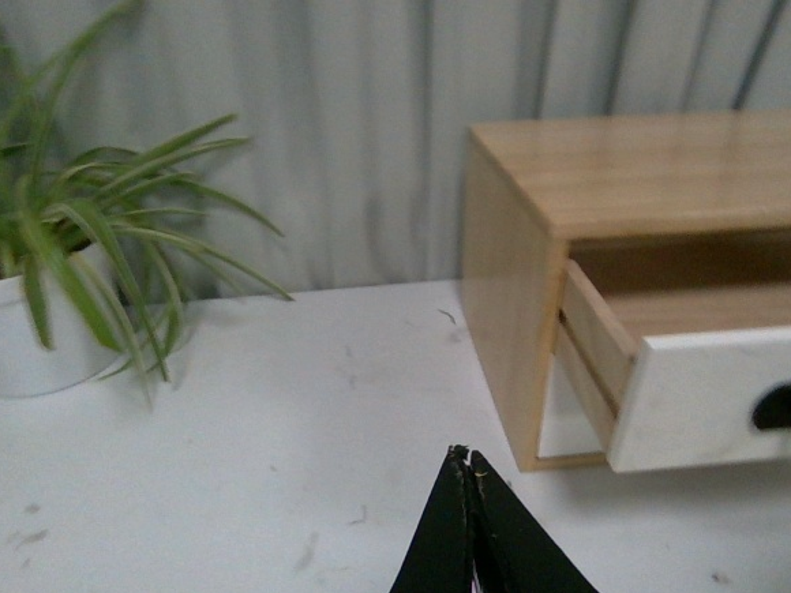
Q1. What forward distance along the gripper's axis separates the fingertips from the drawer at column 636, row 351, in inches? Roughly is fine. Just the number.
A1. 5

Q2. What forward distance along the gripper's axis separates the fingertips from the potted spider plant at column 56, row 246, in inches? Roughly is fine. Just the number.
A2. 13

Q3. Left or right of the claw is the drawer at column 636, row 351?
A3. right

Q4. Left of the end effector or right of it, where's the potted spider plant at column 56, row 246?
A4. left

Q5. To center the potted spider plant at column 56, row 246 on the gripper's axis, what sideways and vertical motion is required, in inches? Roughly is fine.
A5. left by 11 / down by 3

